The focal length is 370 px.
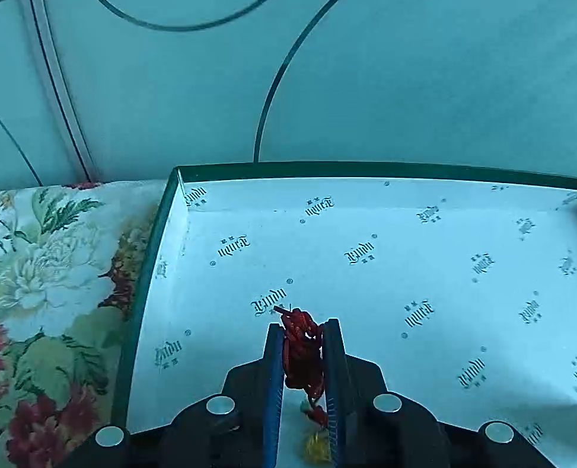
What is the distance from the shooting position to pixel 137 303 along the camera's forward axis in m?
0.15

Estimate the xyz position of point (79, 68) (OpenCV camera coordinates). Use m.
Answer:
(-0.157, -0.124, 0.218)

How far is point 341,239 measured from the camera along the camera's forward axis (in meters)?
0.21

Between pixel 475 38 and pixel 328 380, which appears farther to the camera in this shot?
pixel 475 38

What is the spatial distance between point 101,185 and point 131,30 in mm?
116

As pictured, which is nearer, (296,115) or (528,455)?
(528,455)

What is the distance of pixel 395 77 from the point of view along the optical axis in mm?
231

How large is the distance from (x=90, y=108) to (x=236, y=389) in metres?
0.25

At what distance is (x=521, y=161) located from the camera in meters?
0.27

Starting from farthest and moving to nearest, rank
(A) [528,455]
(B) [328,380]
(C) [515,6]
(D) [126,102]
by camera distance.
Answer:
(D) [126,102] → (C) [515,6] → (B) [328,380] → (A) [528,455]

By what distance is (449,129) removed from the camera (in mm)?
257

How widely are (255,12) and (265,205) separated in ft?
0.41

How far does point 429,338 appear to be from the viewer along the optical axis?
166mm

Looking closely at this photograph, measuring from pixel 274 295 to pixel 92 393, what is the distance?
0.351 ft

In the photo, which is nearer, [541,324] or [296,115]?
[541,324]

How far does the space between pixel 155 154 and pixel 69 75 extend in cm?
10.0

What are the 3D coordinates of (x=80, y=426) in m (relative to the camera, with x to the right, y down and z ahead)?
(-0.100, 0.090, 0.134)

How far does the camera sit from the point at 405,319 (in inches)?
6.87

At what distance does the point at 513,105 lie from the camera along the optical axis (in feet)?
0.77

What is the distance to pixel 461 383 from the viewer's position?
14.9cm

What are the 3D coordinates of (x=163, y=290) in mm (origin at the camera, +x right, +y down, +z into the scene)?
(-63, 28, 173)

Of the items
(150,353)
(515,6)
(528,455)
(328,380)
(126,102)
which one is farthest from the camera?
(126,102)

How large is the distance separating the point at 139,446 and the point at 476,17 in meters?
0.28
